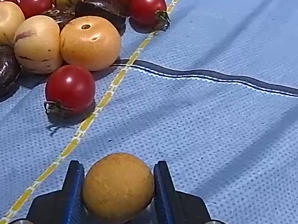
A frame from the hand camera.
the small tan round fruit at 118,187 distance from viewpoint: 10.7 cm
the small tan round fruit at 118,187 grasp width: 2.6 cm
